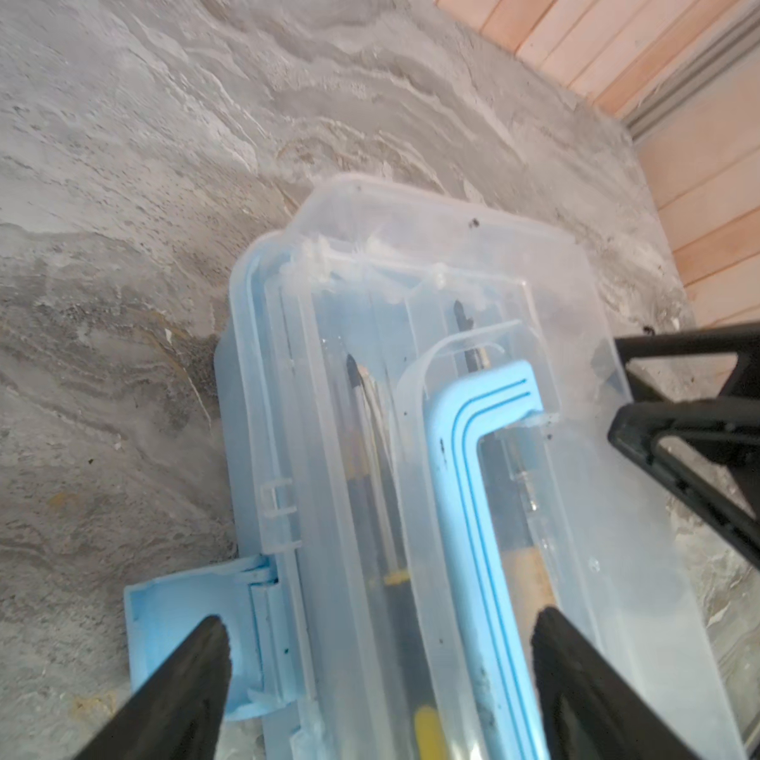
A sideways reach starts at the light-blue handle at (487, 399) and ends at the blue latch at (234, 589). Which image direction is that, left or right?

left

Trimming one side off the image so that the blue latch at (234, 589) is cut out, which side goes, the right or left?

left

